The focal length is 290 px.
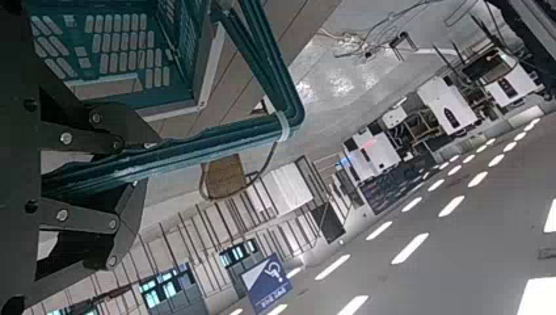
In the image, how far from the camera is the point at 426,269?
408.8cm

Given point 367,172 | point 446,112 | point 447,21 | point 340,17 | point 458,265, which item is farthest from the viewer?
point 367,172

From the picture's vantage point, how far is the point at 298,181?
585.9 cm

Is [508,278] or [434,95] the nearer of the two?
[508,278]

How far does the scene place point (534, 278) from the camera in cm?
275.8

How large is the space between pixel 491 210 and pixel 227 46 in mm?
5758

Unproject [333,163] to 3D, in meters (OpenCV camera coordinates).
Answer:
(1.365, 0.065, 7.225)

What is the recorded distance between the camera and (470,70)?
348.6cm

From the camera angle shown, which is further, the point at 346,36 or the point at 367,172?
the point at 367,172

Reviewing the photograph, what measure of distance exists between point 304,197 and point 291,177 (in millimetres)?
483

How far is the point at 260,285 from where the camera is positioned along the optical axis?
3.786 m

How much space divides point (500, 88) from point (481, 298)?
3.286 metres

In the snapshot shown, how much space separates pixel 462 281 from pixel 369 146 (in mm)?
3559

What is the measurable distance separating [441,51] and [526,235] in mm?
2584

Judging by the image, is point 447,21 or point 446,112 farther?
point 446,112

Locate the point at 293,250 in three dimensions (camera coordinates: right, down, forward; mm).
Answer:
(328, 2208, 7033)

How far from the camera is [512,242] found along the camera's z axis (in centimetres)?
358.6

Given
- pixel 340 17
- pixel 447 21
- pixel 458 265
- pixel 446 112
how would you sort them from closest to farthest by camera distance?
1. pixel 340 17
2. pixel 447 21
3. pixel 458 265
4. pixel 446 112

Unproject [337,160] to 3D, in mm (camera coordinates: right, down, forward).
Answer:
(1476, -1, 7277)

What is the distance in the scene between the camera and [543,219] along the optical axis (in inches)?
146.18

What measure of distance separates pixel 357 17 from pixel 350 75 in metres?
1.113

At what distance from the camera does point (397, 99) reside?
17.895ft

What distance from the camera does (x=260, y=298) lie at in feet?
12.172
